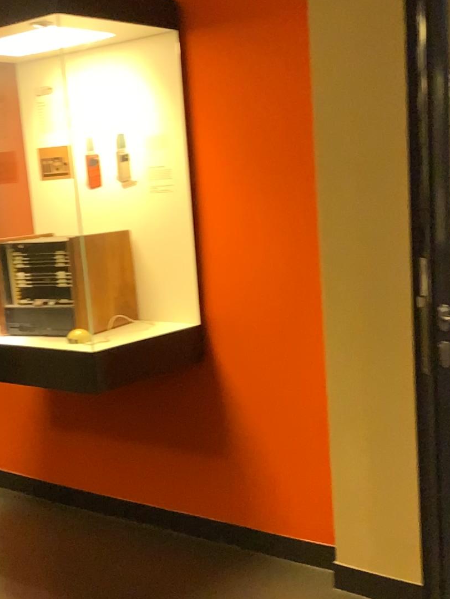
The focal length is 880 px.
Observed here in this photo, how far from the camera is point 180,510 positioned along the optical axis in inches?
145

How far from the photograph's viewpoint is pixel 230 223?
130 inches

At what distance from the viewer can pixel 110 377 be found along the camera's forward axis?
3.12m

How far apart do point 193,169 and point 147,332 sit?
2.12 feet

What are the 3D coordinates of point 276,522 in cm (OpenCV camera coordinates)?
(20, 87, 339)

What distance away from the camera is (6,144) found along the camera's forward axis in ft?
13.2

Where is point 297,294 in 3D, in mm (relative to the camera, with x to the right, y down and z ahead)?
(258, -17, 3150)

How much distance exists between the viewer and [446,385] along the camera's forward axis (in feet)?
7.95

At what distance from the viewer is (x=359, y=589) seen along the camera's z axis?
3.01 m

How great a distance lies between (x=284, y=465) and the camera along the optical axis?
10.8 feet

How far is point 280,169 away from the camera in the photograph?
10.2 feet

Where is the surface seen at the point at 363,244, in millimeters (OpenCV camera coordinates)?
(444, -175, 2834)

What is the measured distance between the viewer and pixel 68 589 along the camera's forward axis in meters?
3.19
